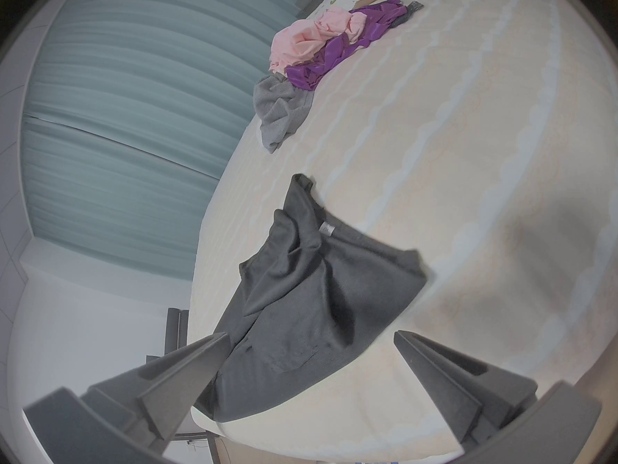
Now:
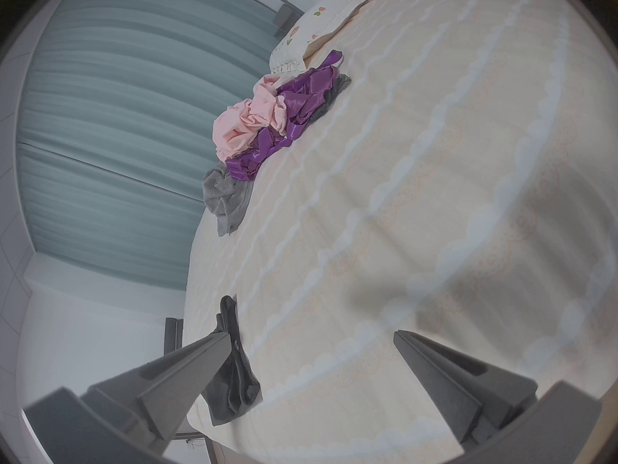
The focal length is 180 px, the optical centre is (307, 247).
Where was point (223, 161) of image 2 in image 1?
[280, 71]
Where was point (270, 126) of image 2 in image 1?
[344, 33]
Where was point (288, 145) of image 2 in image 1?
[367, 45]
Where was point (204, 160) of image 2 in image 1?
[218, 133]
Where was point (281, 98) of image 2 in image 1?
[357, 12]
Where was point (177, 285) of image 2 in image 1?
[182, 274]
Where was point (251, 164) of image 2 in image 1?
[311, 75]
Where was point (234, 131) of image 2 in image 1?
[303, 36]
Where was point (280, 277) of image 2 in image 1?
[420, 96]
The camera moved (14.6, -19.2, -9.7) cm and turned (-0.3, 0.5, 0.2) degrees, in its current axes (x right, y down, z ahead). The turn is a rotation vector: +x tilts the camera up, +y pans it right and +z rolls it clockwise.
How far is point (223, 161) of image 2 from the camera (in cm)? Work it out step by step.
Match in image 1: (280, 71)
Lens distortion: too large to triangulate
Estimated depth ≈ 40.3 cm
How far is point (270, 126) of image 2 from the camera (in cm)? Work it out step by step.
Match in image 1: (344, 33)
Lens distortion: too large to triangulate
Estimated depth ≈ 32.0 cm
